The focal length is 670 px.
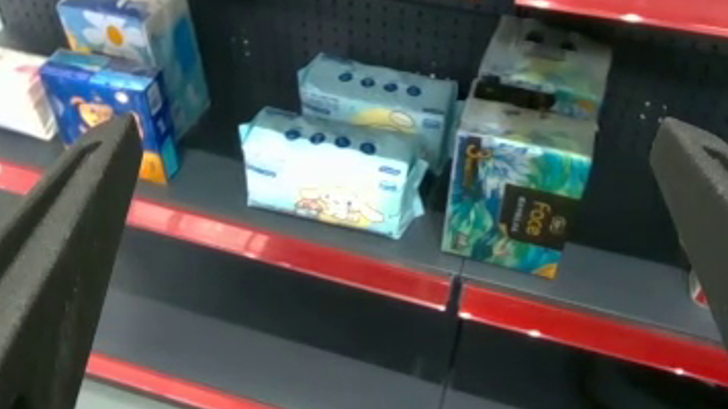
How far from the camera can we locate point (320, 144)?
30.19 inches

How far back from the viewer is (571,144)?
0.647m

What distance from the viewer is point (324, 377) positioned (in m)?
1.078

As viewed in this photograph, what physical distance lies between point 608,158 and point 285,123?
43.5 centimetres

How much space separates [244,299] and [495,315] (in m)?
0.547

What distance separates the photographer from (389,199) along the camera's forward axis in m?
0.763

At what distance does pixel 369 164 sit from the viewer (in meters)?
0.749

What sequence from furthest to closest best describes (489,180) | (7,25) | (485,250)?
(7,25) > (485,250) > (489,180)

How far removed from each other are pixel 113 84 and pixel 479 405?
28.03 inches

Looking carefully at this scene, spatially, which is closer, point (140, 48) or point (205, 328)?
point (140, 48)

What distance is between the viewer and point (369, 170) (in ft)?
2.464

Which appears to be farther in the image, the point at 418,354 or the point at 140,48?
the point at 418,354

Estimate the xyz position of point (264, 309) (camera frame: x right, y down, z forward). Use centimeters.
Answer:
(-17.1, 18.2, 116.4)

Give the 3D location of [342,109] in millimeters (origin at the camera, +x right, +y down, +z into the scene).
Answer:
(-27, -120, 843)

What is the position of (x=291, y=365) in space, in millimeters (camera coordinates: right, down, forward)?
(-117, 259, 1091)

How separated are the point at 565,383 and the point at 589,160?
556mm

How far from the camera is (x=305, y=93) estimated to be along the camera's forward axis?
85.3cm

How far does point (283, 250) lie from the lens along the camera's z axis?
0.806m

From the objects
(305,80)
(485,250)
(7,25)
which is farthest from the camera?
(7,25)

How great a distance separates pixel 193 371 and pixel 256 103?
17.43 inches

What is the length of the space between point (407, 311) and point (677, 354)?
51.1cm

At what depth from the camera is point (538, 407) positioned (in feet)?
3.455

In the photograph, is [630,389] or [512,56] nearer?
[512,56]
